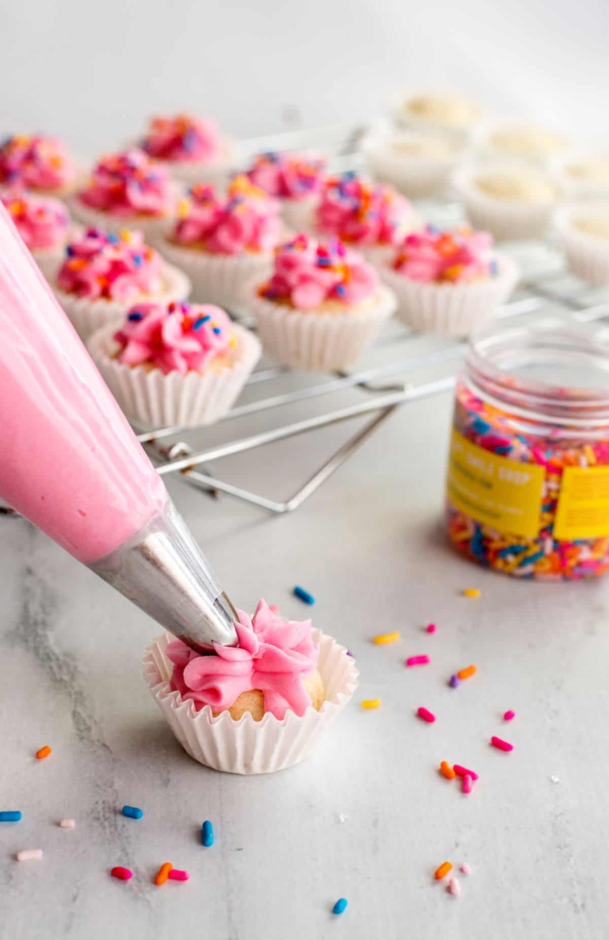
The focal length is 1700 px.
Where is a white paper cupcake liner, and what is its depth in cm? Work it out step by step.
Location: (245, 731)
Edges: (166, 720), (343, 707)
Size in pixels = sqrt((343 - 166)^2 + (720 - 707)^2) = 177 px
Actual size ≈ 3.8 cm
Depth = focal length * actual size / size in pixels = 1700 * 3.8 / 177 = 36.5 cm
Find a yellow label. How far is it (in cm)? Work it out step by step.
Location: (495, 488)
Edges: (450, 456), (539, 520)
Size in pixels = sqrt((539 - 450)^2 + (520 - 456)^2) = 110 px
Actual size ≈ 2.8 cm
Depth = focal length * actual size / size in pixels = 1700 * 2.8 / 110 = 43.3 cm
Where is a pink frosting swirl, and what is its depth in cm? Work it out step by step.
Location: (250, 665)
Edges: (171, 679), (317, 651)
Size in pixels = sqrt((317 - 171)^2 + (679 - 651)^2) = 149 px
Actual size ≈ 3.2 cm
Depth = focal length * actual size / size in pixels = 1700 * 3.2 / 149 = 36.5 cm
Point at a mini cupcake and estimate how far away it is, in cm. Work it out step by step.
Location: (251, 693)
Edges: (157, 704), (356, 678)
Size in pixels = sqrt((356 - 157)^2 + (704 - 678)^2) = 201 px
Actual size ≈ 4.3 cm
Depth = focal length * actual size / size in pixels = 1700 * 4.3 / 201 = 36.4 cm
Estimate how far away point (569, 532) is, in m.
0.428
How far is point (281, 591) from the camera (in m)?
0.433
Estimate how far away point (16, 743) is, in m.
0.377
